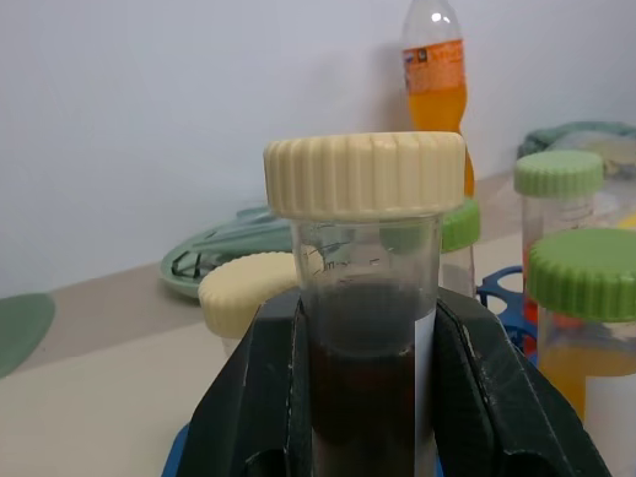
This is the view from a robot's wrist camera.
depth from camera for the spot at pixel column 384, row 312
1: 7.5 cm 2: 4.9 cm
1: 7.5 cm
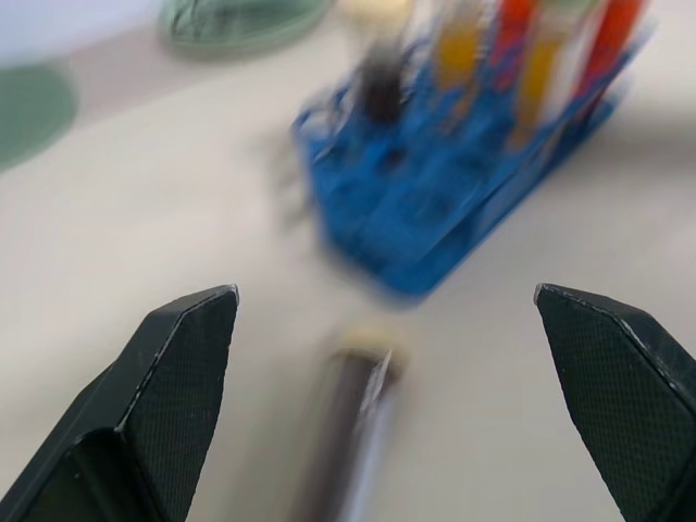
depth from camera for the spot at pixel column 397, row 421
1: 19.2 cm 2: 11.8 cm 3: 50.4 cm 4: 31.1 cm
1: 19.2 cm
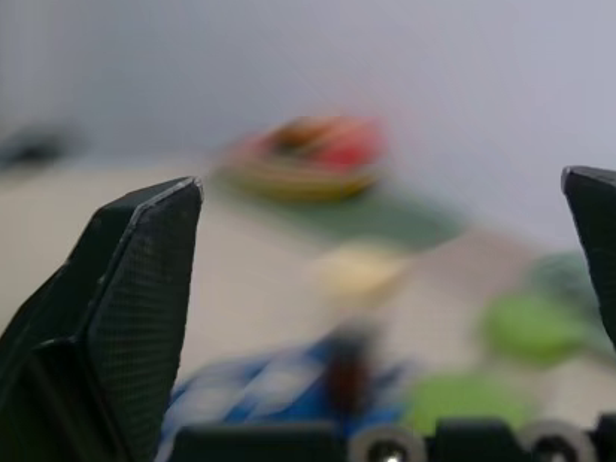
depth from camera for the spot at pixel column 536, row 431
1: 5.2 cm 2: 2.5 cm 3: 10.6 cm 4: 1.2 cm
1: 5.2 cm
